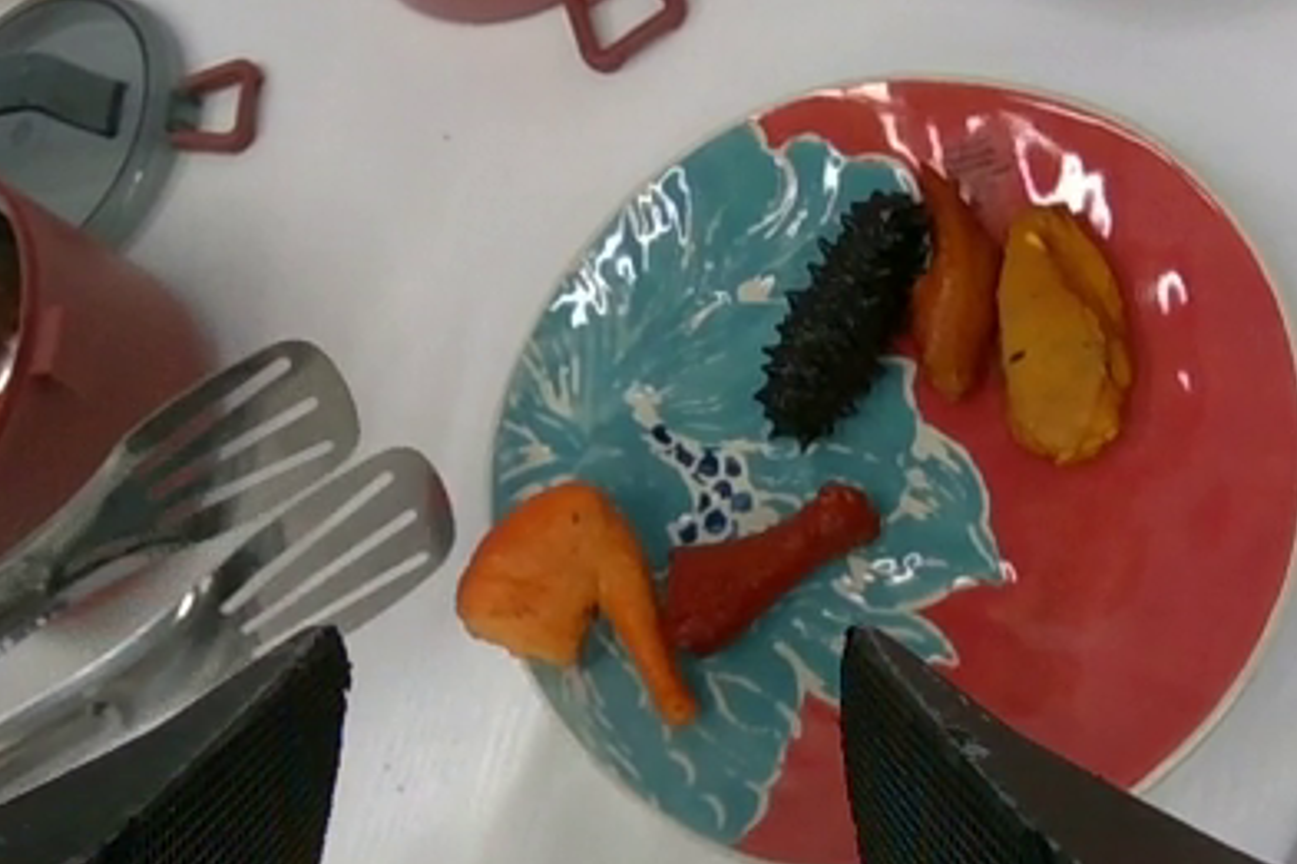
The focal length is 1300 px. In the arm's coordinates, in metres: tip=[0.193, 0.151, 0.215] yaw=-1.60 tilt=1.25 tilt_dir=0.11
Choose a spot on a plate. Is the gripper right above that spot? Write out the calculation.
Plate: pixel (1096, 594)
Where the gripper would land: (922, 809)
Offset right in the image: about 0.049 m
Offset up in the image: about 0.047 m
Image right, in the arm's axes = (cos(yaw), sin(yaw)) = (cos(-1.60), sin(-1.60)) = (-0.029, -1.000)
Image up, in the arm's axes = (-sin(yaw), cos(yaw)) = (1.000, -0.029)
Move = offset right * image right + offset up * image up = 0.049 * (-0.029, -1.000) + 0.047 * (1.000, -0.029) = (0.046, -0.050) m
Goal = tip + move = (0.193, 0.151) + (0.046, -0.050) = (0.239, 0.101) m
Distance to move = sqrt(0.046^2 + (-0.050)^2) = 0.068 m
Lined up (within 0.02 m)? 0.068 >= 0.02, so no
